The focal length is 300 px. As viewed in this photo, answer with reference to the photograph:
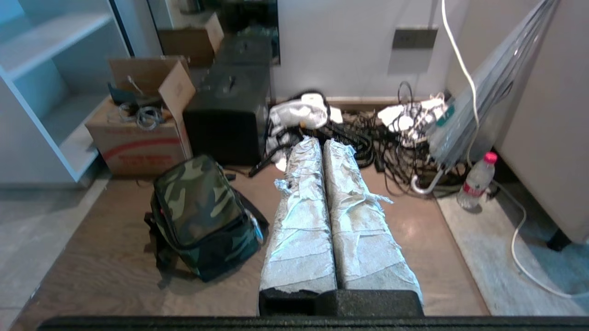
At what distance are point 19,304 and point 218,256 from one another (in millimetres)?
524

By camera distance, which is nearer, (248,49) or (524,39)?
(524,39)

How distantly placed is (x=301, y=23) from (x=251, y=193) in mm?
696

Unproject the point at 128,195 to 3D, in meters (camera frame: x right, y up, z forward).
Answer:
(-0.590, -0.095, 1.038)

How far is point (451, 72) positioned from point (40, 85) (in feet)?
5.633

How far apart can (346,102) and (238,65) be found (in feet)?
1.691

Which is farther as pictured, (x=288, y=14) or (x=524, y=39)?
(x=288, y=14)

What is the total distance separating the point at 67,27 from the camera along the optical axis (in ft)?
3.238

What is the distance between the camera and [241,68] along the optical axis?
4.017 feet

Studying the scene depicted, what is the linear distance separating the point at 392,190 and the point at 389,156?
18.1cm

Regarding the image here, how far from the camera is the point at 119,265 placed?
0.843 m

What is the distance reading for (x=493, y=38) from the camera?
3.255ft

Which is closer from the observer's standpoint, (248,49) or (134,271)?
(134,271)

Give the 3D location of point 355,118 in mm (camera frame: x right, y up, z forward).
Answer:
(269, 228, 1372)

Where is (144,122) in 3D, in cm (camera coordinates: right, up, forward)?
(-48.8, 14.7, 95.1)

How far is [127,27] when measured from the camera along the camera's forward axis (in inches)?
45.82

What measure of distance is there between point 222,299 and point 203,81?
0.790 meters

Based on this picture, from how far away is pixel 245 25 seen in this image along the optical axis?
120.5 centimetres

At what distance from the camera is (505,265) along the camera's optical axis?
0.842m

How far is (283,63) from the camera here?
1.279 m

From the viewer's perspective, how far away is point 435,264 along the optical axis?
0.840 meters
